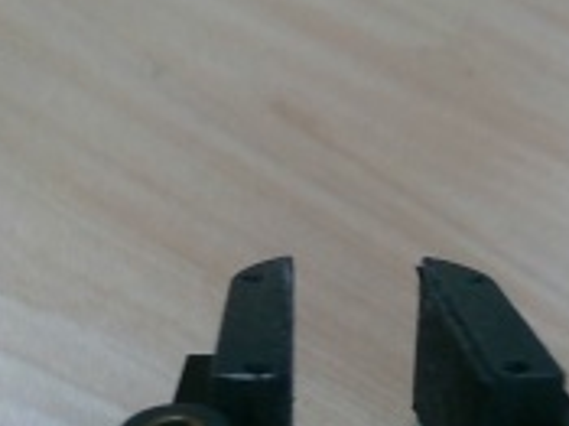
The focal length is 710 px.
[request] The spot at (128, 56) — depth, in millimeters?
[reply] 219 mm
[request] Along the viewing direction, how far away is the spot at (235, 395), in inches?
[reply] 2.9 in
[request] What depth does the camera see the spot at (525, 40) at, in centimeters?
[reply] 26.3 cm
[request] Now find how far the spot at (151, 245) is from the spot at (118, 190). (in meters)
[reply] 0.019 m
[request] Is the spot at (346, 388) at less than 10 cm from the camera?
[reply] nope
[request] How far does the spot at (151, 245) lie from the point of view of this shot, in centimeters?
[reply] 18.2 cm
